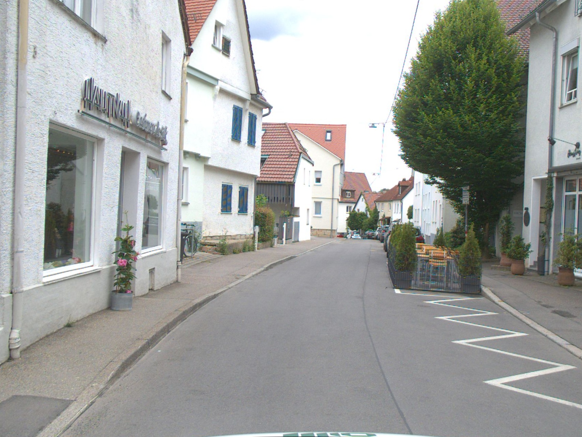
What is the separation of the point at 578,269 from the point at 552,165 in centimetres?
421

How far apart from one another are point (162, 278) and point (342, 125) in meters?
56.4

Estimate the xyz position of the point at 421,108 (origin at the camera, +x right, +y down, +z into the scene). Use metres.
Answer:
(4.89, -3.91, 21.84)

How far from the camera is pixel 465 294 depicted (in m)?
13.4

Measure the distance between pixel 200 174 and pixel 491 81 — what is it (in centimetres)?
1090

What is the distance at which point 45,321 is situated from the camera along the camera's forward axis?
6.31 meters

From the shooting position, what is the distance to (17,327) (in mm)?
5701

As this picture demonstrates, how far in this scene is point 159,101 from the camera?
35.0 feet

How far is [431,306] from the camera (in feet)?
36.8

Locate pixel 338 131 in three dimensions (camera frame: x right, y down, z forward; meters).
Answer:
(5.33, -9.30, 65.78)

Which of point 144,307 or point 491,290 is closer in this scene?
point 144,307

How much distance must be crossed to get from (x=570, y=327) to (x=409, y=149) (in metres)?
14.1

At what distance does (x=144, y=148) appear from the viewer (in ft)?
32.1

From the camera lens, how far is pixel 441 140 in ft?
67.6

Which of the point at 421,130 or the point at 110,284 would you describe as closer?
the point at 110,284

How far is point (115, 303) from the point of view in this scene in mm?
8357

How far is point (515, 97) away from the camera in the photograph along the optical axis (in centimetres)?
2146

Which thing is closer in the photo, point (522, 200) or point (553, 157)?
point (553, 157)

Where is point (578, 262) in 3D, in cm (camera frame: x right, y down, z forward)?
(719, 105, 1461)

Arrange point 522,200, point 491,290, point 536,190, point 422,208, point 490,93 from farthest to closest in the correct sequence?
point 422,208, point 522,200, point 490,93, point 536,190, point 491,290

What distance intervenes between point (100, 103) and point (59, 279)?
2.27 meters

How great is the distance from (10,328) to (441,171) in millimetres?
18295

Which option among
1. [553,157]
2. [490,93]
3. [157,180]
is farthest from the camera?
[490,93]
